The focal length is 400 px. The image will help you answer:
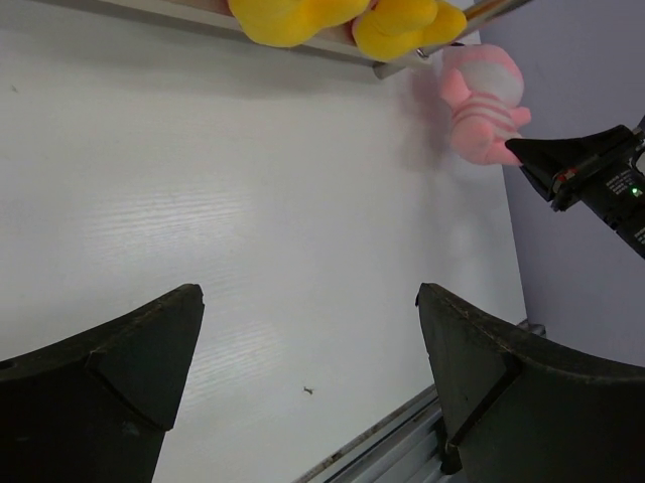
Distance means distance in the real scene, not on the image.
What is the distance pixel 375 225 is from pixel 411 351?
164 millimetres

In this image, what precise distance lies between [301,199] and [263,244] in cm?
6.6

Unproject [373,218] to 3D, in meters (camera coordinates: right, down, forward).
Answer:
(0.057, -0.033, 0.466)

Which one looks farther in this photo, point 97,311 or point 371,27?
point 371,27

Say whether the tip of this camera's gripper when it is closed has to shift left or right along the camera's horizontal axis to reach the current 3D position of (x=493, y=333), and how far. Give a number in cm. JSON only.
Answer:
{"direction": "right", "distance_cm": 4.5}

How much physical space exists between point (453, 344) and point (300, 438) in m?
0.304

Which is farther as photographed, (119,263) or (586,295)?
(586,295)

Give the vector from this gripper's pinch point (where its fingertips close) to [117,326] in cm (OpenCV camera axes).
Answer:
(-4.7, 0.4, -5.1)

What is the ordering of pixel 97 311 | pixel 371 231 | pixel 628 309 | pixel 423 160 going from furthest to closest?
pixel 628 309 > pixel 423 160 > pixel 371 231 > pixel 97 311

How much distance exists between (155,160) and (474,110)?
1.232ft

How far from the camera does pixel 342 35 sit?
35.9 centimetres

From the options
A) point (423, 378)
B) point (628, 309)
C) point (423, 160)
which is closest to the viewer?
point (423, 378)

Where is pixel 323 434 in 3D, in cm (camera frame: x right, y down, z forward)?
(-0.2, 18.3, 38.4)

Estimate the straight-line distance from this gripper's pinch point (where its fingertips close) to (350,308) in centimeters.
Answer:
28.3

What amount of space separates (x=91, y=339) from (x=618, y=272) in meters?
0.803

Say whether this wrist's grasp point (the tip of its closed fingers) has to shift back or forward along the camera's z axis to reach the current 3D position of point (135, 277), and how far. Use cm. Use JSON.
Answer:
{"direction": "forward", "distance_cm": 13.4}

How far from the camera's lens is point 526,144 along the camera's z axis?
18.51 inches

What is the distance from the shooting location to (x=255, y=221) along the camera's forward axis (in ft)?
1.170

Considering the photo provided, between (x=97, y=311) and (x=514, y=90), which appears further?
(x=514, y=90)

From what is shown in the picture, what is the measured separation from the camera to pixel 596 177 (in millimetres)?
418

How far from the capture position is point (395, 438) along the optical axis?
45.1 cm

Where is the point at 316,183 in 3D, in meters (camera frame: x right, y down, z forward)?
(-0.009, -0.066, 0.412)

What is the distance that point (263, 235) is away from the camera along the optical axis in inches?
14.21

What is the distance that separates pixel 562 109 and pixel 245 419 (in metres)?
0.718

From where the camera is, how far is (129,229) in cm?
28.4

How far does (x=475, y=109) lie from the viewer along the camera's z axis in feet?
1.581

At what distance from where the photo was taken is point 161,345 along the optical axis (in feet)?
0.365
